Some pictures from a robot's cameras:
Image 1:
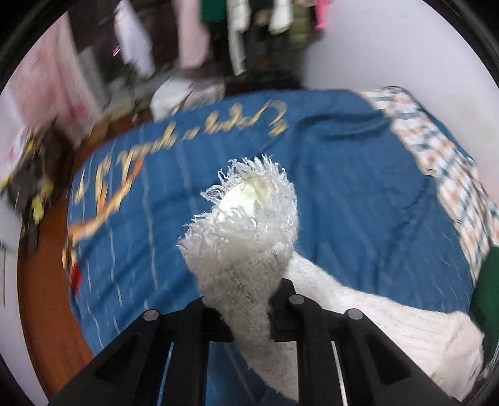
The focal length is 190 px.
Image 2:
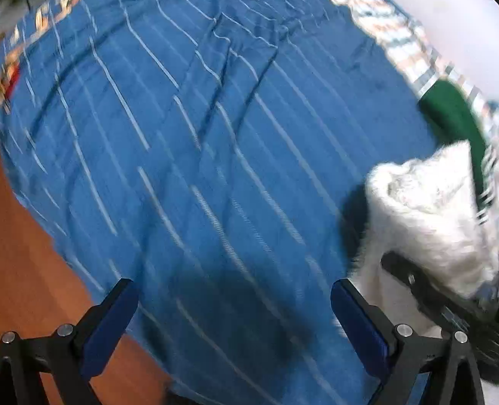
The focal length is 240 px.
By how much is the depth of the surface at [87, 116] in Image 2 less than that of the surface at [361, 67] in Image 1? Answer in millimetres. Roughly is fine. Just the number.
529
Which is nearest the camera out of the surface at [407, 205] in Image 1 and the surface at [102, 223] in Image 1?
surface at [102, 223] in Image 1
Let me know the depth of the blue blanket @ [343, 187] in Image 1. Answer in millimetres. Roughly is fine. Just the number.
267
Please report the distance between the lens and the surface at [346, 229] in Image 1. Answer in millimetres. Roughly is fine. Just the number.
235
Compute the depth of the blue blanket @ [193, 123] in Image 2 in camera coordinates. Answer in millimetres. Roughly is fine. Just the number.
243
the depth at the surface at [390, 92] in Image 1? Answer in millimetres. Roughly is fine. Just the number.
461
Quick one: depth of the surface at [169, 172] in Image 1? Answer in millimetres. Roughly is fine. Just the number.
262
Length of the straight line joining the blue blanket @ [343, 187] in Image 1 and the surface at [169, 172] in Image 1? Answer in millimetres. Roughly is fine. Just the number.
267
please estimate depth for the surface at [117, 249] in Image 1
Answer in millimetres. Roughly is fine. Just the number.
198
